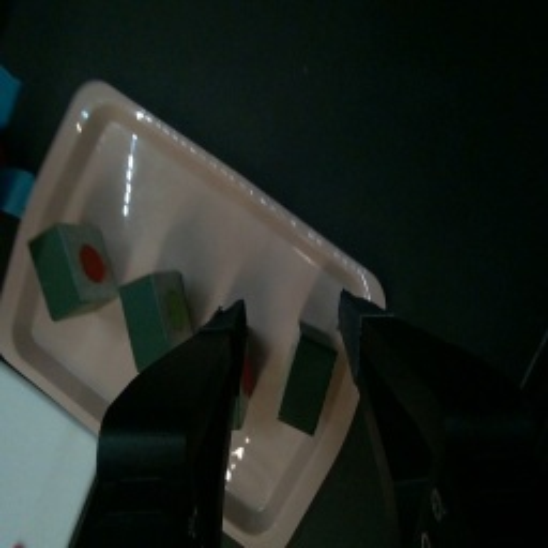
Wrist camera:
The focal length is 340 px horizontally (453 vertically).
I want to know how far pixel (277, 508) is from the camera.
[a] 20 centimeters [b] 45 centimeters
[a] 20 centimeters
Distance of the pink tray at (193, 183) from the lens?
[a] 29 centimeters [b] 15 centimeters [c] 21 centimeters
[c] 21 centimeters
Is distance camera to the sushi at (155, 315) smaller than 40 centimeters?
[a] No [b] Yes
[b] Yes
